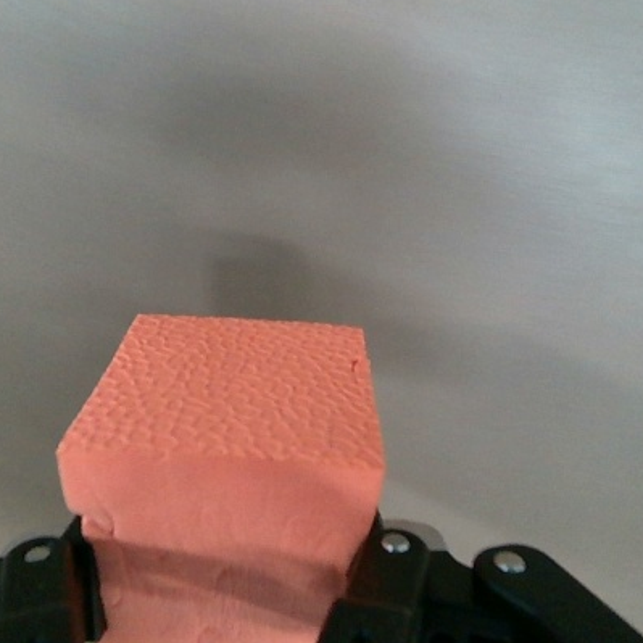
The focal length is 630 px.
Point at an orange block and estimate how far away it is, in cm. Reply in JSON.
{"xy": [221, 460], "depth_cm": 11.2}
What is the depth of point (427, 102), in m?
0.214
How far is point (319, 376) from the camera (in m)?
0.139
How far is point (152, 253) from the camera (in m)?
0.252
